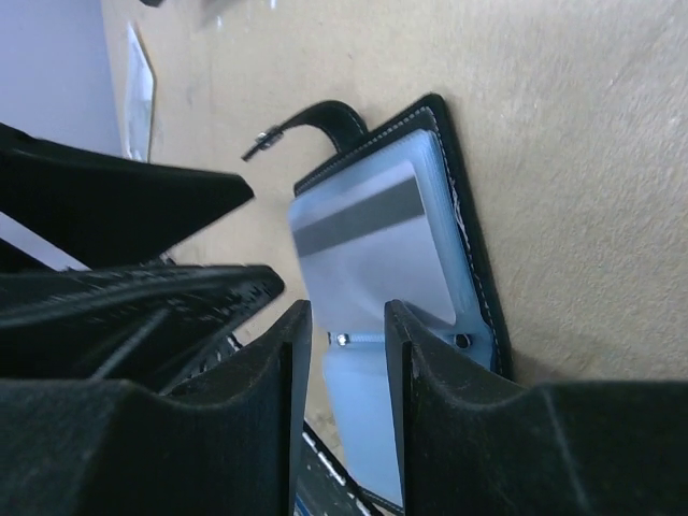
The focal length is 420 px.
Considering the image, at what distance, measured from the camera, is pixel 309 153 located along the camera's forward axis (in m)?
0.20

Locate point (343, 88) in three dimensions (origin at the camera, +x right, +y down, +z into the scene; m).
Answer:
(-0.003, -0.070, 0.169)

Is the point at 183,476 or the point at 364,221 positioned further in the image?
the point at 364,221

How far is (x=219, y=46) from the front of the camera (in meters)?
0.26

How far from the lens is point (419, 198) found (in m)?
0.13

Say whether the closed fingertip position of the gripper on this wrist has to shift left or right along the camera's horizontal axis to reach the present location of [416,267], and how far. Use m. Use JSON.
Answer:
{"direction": "right", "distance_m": 0.023}

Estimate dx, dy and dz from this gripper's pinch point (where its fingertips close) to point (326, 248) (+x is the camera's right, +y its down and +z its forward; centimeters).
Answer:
(-0.9, -2.2, 3.1)

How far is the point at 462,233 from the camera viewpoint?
12.8 cm

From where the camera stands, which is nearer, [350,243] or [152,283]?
[152,283]

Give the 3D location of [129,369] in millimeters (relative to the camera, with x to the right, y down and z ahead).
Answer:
(-69, 33, 130)

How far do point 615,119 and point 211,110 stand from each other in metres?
0.26

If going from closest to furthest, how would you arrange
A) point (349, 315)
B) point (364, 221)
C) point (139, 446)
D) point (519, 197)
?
point (139, 446) → point (519, 197) → point (364, 221) → point (349, 315)

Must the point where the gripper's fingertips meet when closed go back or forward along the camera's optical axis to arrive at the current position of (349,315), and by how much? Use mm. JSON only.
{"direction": "forward", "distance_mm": 30}

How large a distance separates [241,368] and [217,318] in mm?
53

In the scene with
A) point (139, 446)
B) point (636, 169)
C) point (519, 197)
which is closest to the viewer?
point (139, 446)

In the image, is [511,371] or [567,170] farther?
[511,371]

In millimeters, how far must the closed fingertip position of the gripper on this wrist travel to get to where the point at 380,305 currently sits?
17

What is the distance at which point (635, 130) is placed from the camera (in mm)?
90

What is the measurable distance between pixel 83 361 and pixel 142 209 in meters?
0.07

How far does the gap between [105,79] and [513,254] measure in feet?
2.20

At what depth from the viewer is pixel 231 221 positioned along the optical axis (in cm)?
30.1

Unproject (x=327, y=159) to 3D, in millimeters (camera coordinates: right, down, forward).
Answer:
(-10, -43, 174)

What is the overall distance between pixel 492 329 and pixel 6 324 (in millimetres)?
131

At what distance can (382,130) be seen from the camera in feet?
0.48

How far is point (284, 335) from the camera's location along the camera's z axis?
10.7 centimetres

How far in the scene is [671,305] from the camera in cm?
9.1

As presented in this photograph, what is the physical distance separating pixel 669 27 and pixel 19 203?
195 mm
